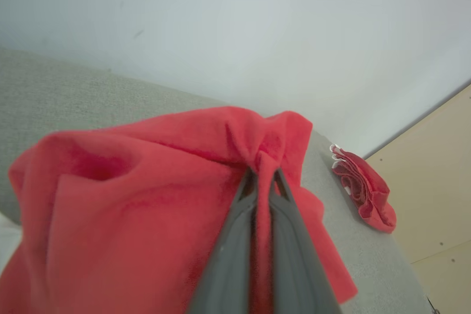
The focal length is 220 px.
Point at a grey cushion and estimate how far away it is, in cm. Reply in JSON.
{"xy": [42, 96], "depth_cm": 16.8}
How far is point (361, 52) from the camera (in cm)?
57.4
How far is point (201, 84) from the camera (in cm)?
47.1
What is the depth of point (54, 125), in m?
0.160
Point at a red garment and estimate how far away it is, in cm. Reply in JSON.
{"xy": [365, 183], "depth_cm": 38.0}
